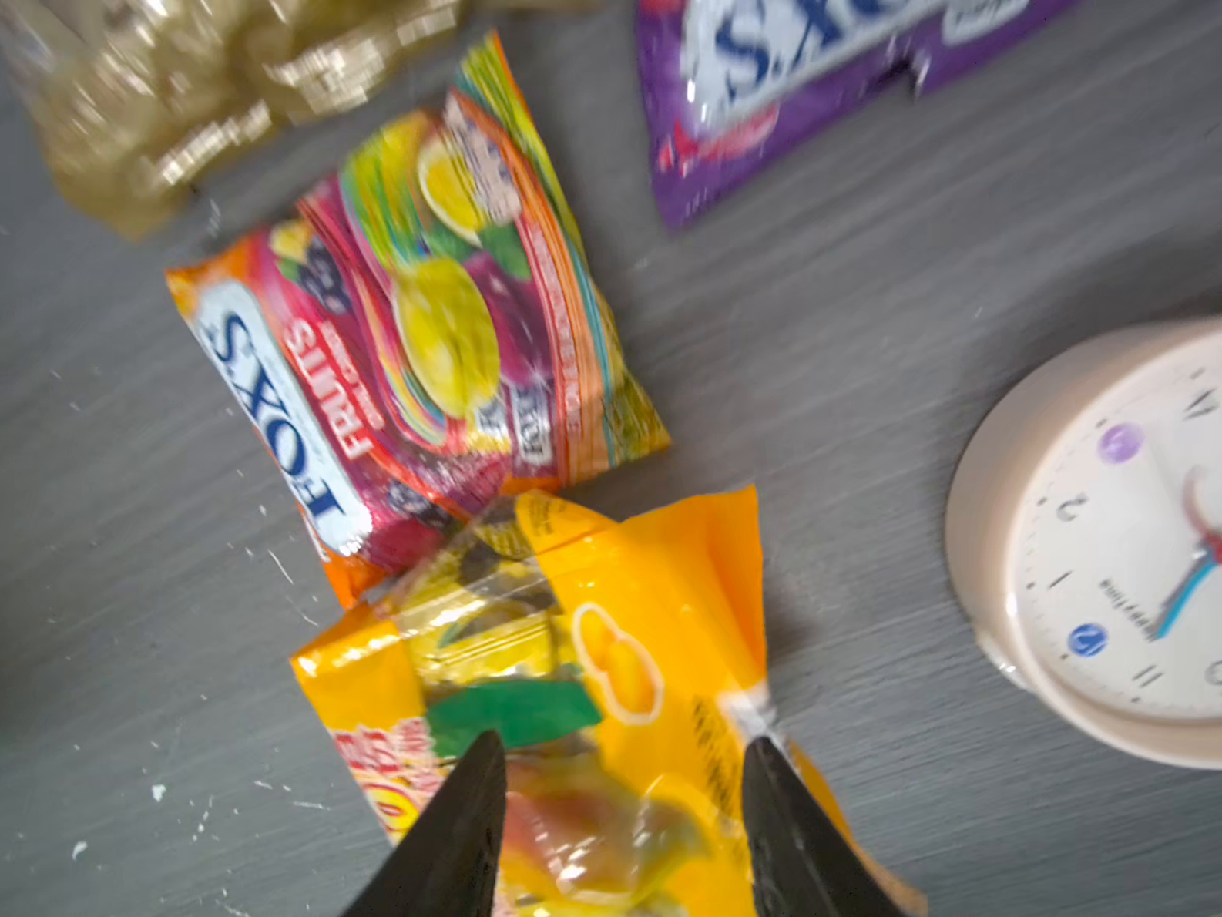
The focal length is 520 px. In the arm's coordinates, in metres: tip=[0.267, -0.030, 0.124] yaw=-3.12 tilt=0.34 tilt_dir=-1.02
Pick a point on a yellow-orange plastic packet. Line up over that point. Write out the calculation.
Yellow-orange plastic packet: at (575, 630)
Going straight down, the gripper lands at: (653, 674)
Offset right in the picture ≈ -0.020 m
Offset up in the picture ≈ 0.006 m
Picture right, in the arm's axes = (cos(yaw), sin(yaw)) = (cos(-3.12), sin(-3.12)) = (-1.000, -0.022)
Picture up, in the arm's axes = (-sin(yaw), cos(yaw)) = (0.022, -1.000)
Move = offset right · picture right + offset up · picture up = -0.020 · (-1.000, -0.022) + 0.006 · (0.022, -1.000) = (0.020, -0.006) m
Target = tip + move = (0.267, -0.030) + (0.020, -0.006) = (0.287, -0.036) m
Distance to move = √(0.020² + (-0.006)²) = 0.021 m
Lined up before the move (within 0.02 m)? 0.021 ≥ 0.02, so no
